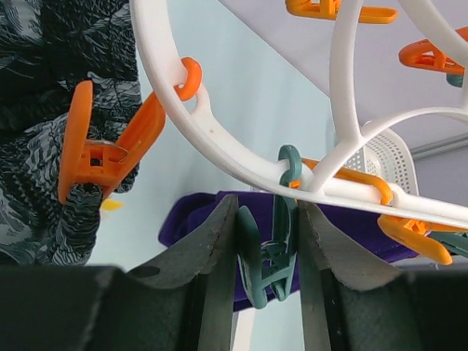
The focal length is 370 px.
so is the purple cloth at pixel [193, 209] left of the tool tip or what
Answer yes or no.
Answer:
yes
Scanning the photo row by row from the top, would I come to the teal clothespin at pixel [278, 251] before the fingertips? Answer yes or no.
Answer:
no
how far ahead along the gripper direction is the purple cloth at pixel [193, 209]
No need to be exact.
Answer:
17cm
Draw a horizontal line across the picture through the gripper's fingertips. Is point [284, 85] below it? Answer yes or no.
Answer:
no
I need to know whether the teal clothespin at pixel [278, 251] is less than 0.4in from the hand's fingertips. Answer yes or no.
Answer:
no
